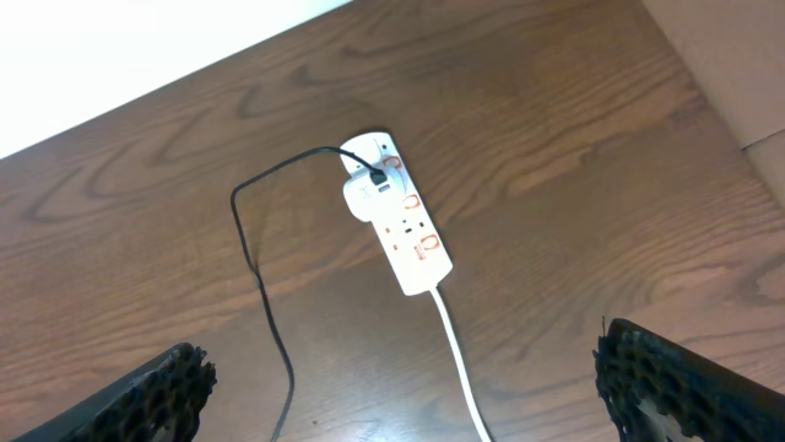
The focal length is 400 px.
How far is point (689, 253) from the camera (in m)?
0.46
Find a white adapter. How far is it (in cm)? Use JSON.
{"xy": [385, 203], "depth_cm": 45.2}
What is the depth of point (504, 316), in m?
0.47
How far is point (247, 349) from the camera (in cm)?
49.2
